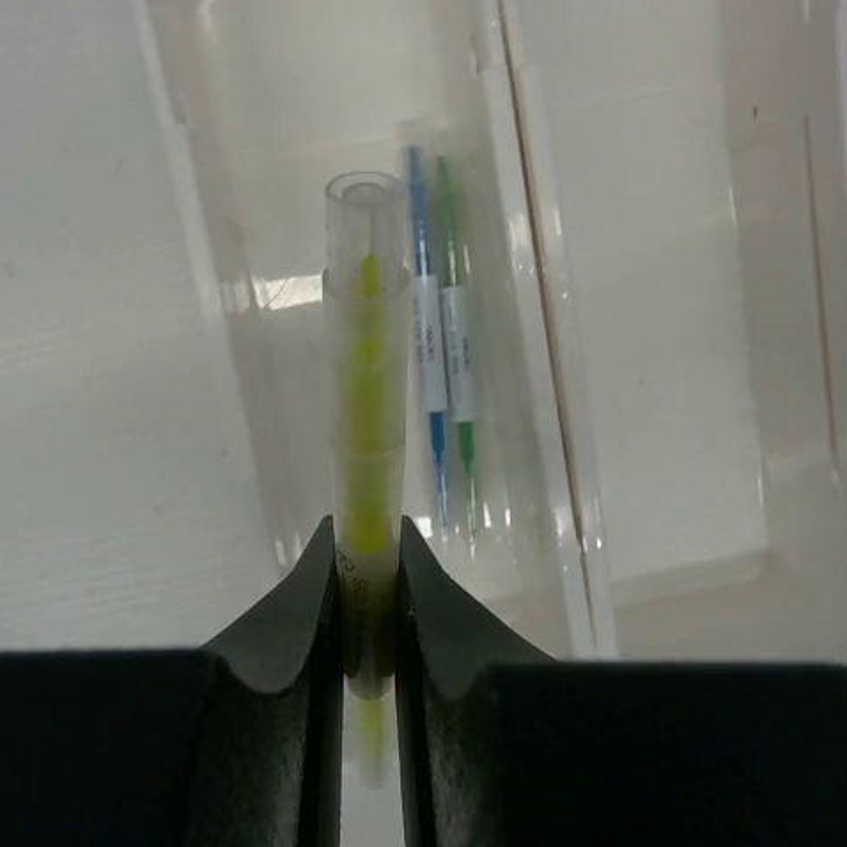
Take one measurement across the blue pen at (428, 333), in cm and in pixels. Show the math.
Actual size ≈ 13.7 cm
Edge pixels: (412, 146), (446, 522)
Size in the image = sqrt((446 - 412)^2 + (522 - 146)^2) = 378 px
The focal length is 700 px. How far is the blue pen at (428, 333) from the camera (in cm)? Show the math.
Depth = focal length * actual size / size in the image = 700 * 13.7 / 378 = 25.4 cm
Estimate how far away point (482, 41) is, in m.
0.193
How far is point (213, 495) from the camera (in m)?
0.267
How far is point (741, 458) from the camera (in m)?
0.268
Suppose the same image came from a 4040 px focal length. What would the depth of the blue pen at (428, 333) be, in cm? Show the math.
Depth = focal length * actual size / size in the image = 4040 * 13.7 / 378 = 146.4 cm
